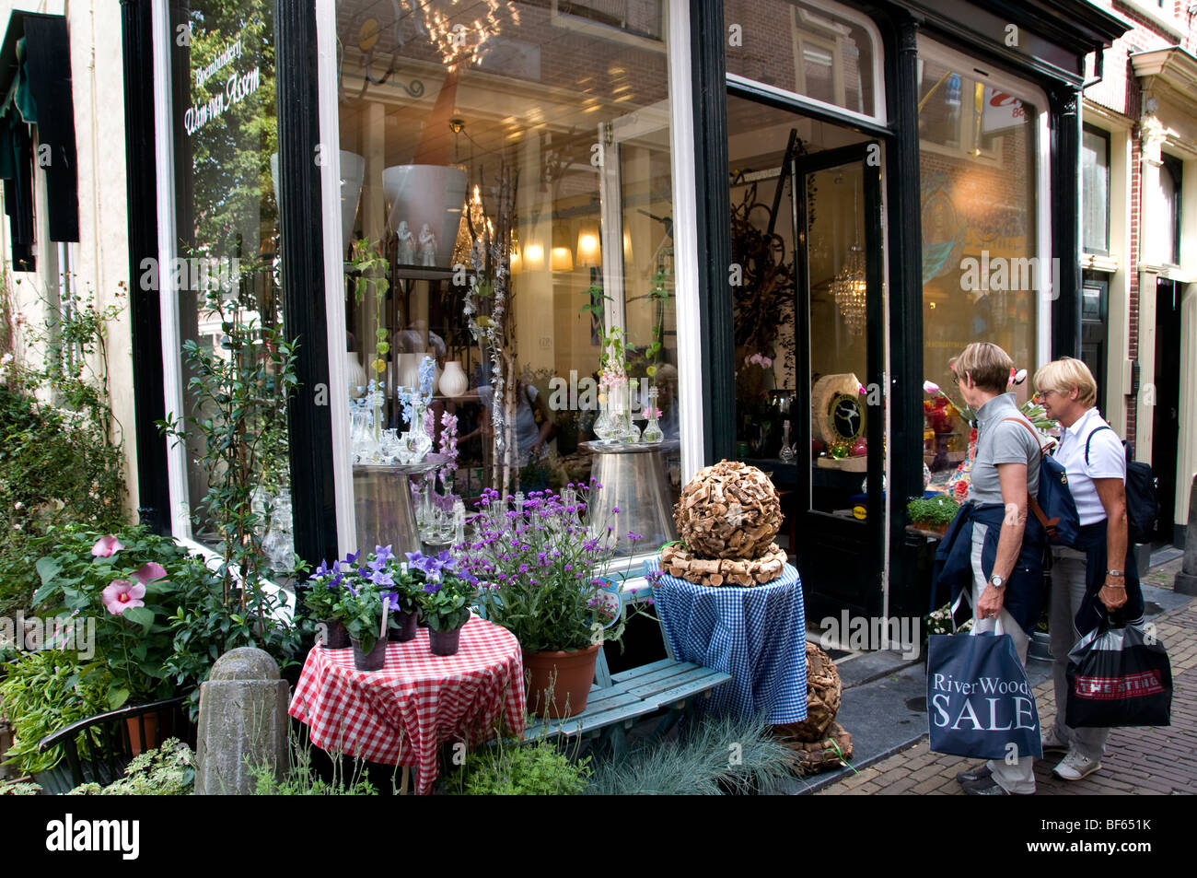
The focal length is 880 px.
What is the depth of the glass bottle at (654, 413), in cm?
503.1
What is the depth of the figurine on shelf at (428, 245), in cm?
479.3
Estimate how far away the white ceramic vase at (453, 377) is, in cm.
477.0
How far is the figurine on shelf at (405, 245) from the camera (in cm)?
464.5
